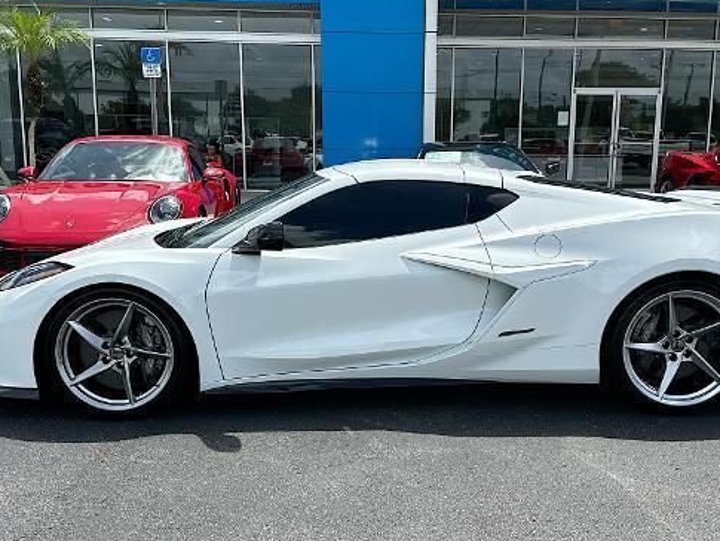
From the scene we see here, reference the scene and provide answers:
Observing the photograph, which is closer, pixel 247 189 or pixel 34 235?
pixel 34 235

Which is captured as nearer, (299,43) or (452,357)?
(452,357)

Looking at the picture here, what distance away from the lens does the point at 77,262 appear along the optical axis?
4.33 metres

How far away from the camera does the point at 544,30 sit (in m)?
17.5

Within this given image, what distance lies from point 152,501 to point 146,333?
1.19 m

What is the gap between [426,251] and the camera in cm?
424

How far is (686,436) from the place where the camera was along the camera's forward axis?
13.3ft

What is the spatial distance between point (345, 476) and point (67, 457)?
1.36m

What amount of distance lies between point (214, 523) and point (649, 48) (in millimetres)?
17126

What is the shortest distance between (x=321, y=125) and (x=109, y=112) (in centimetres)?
448

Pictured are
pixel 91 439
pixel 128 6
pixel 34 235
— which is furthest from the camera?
pixel 128 6

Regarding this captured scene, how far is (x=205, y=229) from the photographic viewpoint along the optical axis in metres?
4.66

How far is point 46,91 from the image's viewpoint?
17.0 m

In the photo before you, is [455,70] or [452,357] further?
[455,70]

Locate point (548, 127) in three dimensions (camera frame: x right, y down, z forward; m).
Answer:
(4.25, -3.23, 17.87)

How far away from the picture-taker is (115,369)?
434 centimetres

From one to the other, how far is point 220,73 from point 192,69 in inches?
23.4

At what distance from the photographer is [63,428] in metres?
4.21

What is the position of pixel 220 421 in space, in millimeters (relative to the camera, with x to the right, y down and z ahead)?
(-749, 812, 4297)

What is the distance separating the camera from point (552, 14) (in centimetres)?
1734

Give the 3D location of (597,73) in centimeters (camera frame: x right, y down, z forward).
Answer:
(529, -438, 1763)

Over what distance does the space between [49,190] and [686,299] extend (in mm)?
5735

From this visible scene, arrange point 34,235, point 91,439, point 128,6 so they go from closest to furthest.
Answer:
point 91,439 → point 34,235 → point 128,6
